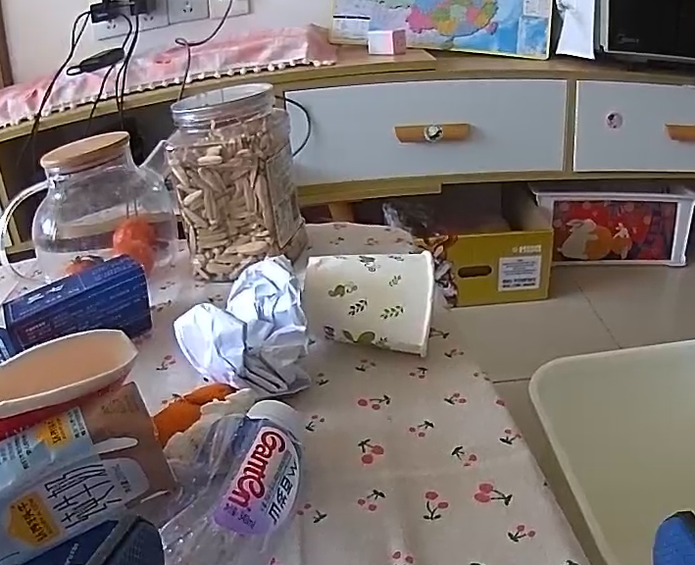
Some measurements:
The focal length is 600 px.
The camera sees the point at <369, 359> at a depth of 15 inches.
Comparing the point at <286, 190> with the point at <390, 127>, the nearer to the camera is the point at <286, 190>.
Relative to the camera, the point at <205, 417> sits at a depth of 12 inches.
The scene depth at the point at <532, 335> is 37 inches.
